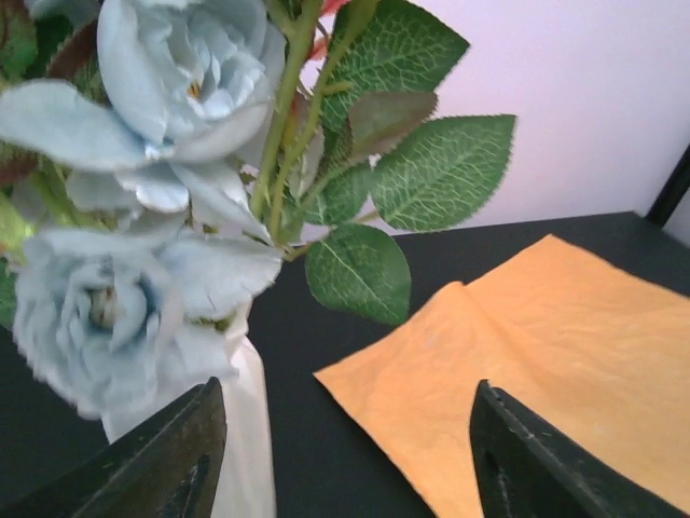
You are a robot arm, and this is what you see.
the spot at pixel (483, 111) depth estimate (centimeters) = 60
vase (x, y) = (246, 432)
